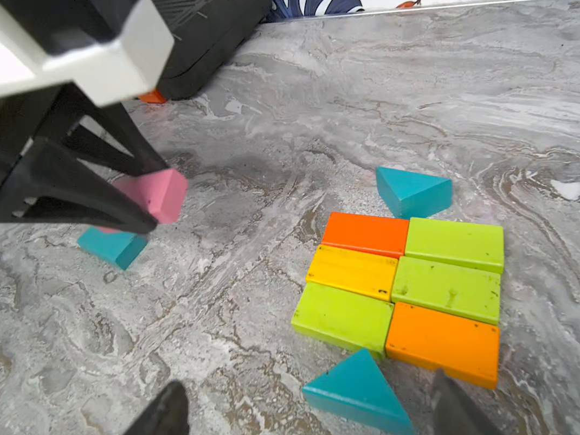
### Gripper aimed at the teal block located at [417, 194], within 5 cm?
no

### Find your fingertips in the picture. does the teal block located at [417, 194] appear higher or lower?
The teal block located at [417, 194] is higher in the picture.

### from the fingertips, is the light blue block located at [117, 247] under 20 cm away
no

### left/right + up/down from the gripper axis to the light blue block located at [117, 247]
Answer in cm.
You'd move 17 cm left and 9 cm down.

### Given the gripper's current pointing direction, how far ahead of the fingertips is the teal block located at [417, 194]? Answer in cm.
17 cm or so.

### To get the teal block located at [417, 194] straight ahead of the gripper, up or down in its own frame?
Go down.

